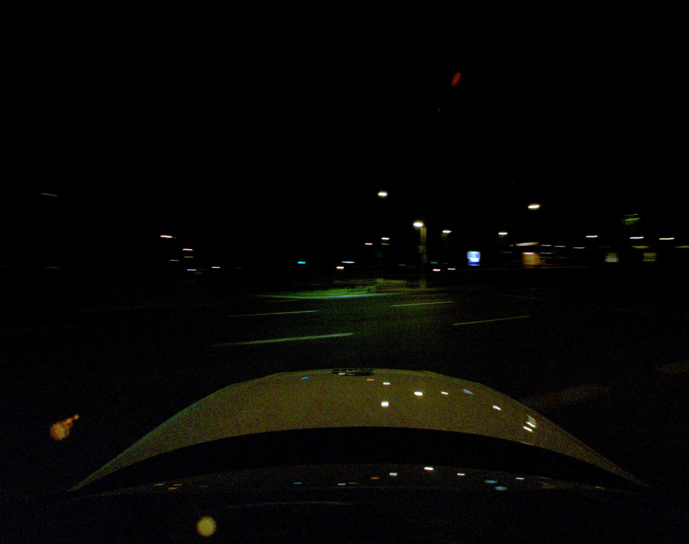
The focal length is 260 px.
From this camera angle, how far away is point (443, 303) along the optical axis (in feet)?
33.8

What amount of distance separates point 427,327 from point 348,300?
16.9ft

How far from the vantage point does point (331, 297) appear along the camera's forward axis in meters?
12.3

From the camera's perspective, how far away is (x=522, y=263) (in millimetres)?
32342

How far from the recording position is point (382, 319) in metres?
7.44

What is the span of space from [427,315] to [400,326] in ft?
6.09

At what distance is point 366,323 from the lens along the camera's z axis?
275 inches

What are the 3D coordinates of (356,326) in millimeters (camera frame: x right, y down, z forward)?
(196, 1447, 6765)

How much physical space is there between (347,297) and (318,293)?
1.59 meters

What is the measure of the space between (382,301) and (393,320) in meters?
3.42

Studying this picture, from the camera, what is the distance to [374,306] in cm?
974

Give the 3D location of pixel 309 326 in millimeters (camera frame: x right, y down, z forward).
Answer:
(-1030, 1401, 6591)

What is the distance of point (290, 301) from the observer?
1100 centimetres

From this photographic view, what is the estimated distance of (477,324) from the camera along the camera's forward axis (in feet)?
22.9

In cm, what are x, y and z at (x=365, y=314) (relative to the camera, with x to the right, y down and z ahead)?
(52, 140, 833)

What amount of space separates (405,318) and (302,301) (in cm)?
518

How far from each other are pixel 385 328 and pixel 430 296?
6.50 m

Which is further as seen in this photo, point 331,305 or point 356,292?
point 356,292

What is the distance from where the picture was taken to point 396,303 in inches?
408

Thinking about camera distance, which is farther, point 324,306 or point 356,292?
point 356,292
